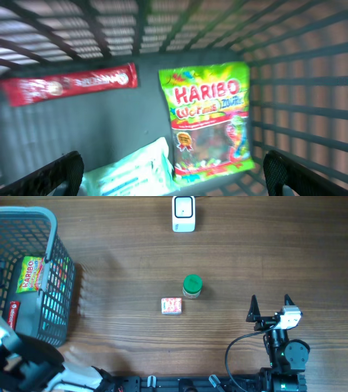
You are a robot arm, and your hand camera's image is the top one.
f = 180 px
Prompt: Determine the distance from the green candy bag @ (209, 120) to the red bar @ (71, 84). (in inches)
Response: Approximately 7.6 inches

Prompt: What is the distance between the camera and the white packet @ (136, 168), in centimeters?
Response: Approximately 24.8 centimeters

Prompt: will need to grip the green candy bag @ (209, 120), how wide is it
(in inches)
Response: Approximately 4.9 inches

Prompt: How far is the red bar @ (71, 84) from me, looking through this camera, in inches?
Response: Approximately 8.8 inches

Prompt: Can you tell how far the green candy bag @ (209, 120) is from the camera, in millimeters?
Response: Approximately 263 millimeters

